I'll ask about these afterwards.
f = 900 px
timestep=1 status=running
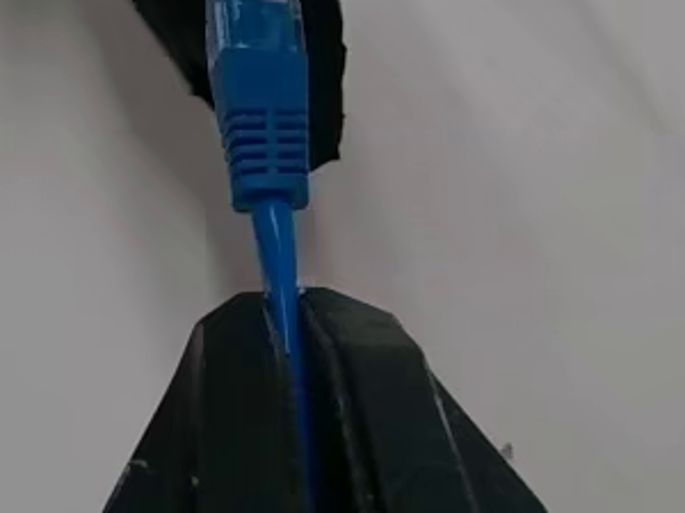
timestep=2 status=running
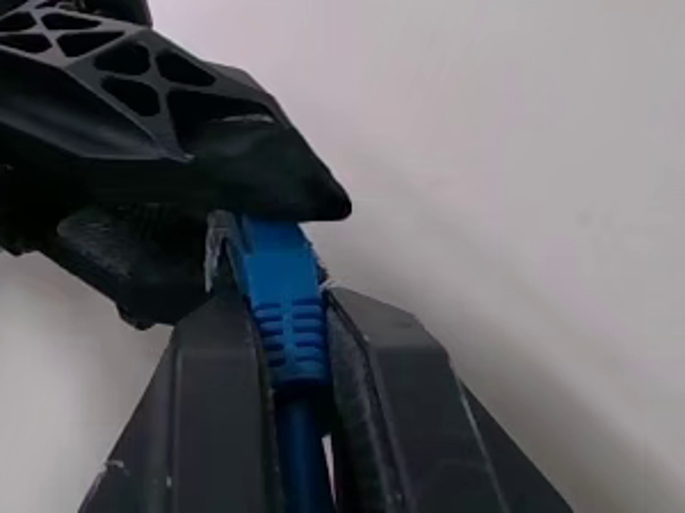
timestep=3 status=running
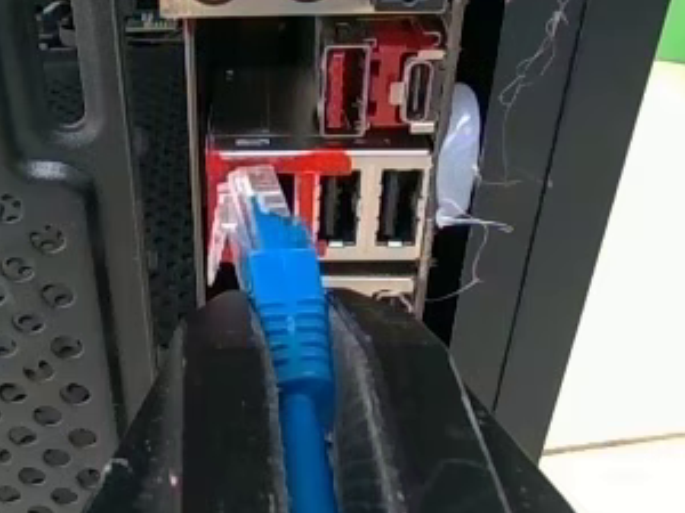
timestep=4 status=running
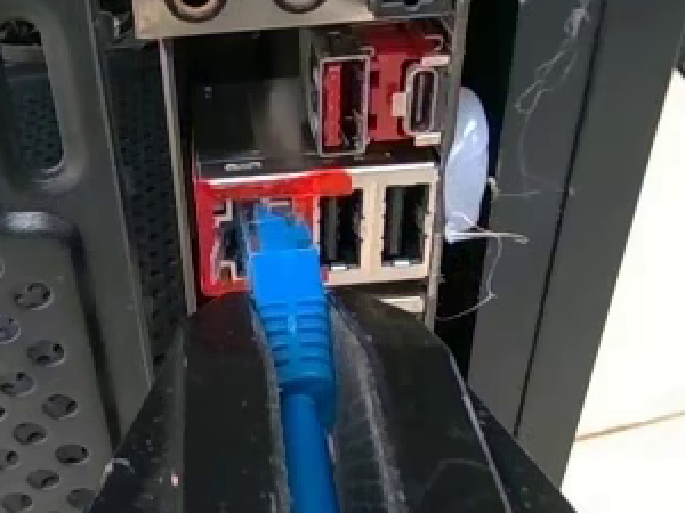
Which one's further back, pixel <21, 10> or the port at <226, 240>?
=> the port at <226, 240>
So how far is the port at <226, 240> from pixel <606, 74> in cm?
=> approx. 5.2 cm
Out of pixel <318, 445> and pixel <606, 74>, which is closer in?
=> pixel <318, 445>
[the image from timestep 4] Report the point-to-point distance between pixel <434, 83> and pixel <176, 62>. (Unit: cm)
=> approx. 3.2 cm
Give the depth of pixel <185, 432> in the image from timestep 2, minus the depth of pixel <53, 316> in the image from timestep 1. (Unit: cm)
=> -8.4 cm
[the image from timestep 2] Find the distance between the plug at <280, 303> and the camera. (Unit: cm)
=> approx. 9.1 cm
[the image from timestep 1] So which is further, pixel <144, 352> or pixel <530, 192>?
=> pixel <530, 192>
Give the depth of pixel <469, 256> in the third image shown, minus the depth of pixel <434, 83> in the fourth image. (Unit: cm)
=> 2.8 cm
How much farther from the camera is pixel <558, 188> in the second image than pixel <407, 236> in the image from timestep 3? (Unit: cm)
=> 8.5 cm
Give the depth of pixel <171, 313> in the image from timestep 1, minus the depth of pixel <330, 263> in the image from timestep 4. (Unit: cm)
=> 3.0 cm
